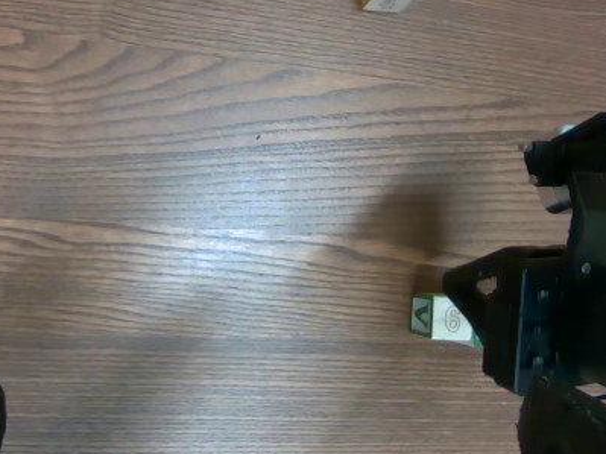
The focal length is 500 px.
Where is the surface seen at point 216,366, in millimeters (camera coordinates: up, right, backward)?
(-93, -58, -323)

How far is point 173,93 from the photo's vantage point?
1.071 ft

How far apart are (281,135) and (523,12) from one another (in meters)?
0.234

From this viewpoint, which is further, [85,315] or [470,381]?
[470,381]

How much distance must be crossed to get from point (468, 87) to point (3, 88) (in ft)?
1.098

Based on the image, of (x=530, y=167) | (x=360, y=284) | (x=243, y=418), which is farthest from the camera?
(x=360, y=284)

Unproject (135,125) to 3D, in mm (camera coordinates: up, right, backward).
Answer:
(67, -111, -317)

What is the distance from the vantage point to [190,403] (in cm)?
31.6

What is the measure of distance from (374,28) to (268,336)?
24.0 centimetres

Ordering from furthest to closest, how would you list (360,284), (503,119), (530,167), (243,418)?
(503,119) > (360,284) > (243,418) > (530,167)

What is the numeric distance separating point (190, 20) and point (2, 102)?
0.443ft

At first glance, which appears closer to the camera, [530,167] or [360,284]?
[530,167]

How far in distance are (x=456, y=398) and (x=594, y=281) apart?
16.9 cm

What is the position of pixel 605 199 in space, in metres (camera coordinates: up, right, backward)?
(0.013, 0.139, -0.242)

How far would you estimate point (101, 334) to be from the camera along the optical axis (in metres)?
0.302

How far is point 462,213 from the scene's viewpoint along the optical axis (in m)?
0.388

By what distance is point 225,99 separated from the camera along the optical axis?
0.337m

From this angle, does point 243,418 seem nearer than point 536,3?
Yes

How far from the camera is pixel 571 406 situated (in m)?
0.081

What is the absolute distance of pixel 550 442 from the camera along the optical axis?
83 mm

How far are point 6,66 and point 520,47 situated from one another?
0.384m

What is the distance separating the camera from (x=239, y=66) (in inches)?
13.46

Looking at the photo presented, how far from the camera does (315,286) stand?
34.8 centimetres
